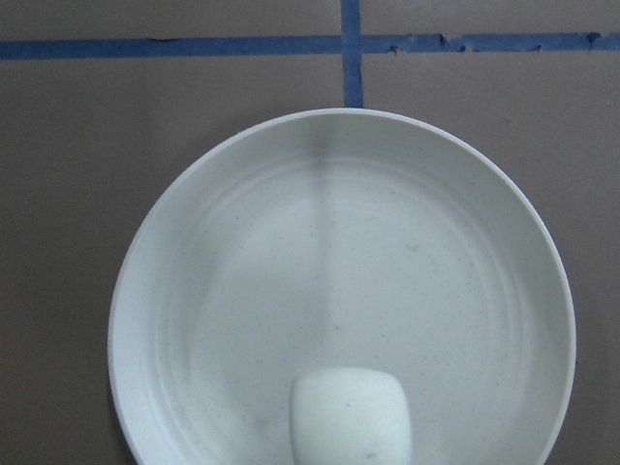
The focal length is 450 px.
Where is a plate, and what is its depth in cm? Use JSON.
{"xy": [336, 236], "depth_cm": 22.4}
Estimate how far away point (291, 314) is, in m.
0.220
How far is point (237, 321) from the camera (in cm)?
21.9
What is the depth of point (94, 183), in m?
0.226
